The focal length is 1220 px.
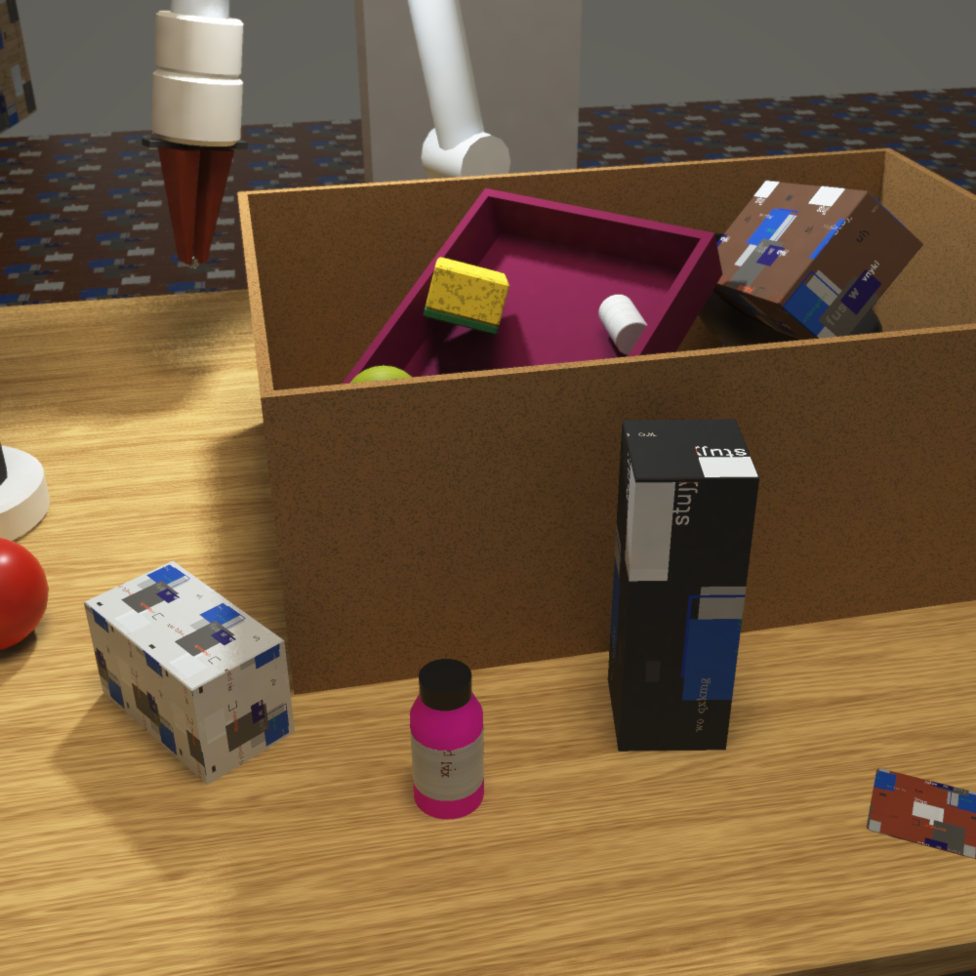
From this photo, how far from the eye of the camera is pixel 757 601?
33.68 inches

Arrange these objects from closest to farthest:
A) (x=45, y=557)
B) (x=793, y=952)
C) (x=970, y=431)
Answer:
(x=793, y=952) → (x=970, y=431) → (x=45, y=557)

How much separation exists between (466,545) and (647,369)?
16.0 centimetres

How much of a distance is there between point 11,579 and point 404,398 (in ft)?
1.024

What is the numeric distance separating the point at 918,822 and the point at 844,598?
198mm

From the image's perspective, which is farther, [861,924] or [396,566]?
[396,566]

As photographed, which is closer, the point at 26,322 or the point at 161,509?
the point at 161,509

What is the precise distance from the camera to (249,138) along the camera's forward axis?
5012mm

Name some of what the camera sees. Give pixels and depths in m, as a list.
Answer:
- box [811, 258]: 0.851 m

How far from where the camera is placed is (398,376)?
86.2 centimetres

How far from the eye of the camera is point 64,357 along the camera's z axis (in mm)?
1277

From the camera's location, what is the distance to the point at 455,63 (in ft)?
3.894

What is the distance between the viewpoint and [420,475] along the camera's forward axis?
74.8cm

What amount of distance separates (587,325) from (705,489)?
0.321 meters

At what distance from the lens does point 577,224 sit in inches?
38.72

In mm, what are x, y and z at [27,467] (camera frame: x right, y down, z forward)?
(-379, -17, 1008)

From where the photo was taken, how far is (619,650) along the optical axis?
2.463 feet

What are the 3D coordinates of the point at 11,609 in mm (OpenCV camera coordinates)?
(-320, 82, 821)
